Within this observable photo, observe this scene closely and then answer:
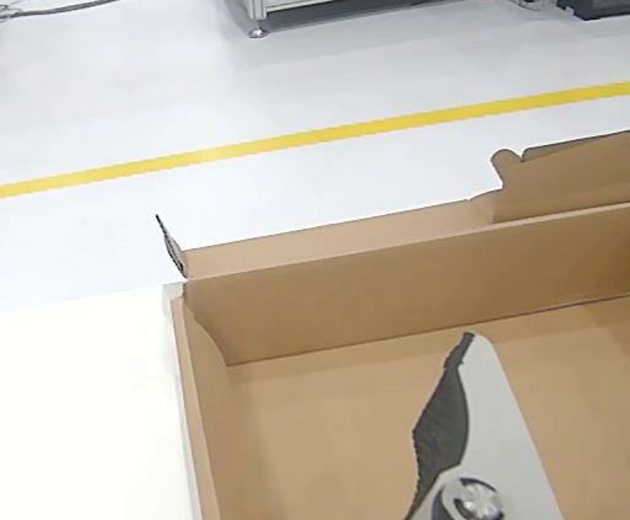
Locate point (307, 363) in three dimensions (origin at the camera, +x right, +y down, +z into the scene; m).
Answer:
(-0.005, 0.070, 0.408)

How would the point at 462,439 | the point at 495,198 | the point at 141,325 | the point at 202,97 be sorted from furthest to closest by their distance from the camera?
the point at 202,97
the point at 495,198
the point at 141,325
the point at 462,439

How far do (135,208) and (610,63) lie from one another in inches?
74.52

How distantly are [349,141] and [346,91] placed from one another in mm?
419

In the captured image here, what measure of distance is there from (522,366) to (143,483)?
0.814ft

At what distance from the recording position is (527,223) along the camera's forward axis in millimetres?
427

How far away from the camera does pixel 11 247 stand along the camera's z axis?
5.548 feet

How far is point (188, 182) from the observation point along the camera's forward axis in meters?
1.959

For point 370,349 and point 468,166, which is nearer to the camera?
point 370,349

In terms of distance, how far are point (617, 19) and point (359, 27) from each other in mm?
1068

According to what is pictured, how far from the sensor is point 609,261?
1.479ft

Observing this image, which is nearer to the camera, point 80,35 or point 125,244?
point 125,244

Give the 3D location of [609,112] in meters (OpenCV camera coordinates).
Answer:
(0.955, -0.484, 2.276)

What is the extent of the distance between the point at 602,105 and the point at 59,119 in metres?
2.023

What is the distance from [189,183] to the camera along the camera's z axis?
1947 mm

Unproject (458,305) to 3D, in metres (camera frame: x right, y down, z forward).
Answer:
(0.094, 0.031, 0.434)

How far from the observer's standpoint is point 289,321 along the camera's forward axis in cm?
40.6

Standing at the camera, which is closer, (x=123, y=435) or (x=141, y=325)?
(x=123, y=435)

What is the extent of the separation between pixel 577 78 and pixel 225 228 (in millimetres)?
1506

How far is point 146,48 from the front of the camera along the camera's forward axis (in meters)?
2.968

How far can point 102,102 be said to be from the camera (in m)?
2.498

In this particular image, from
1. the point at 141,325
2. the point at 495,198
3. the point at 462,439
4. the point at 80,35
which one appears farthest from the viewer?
the point at 80,35

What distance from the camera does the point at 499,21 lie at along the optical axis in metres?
2.960
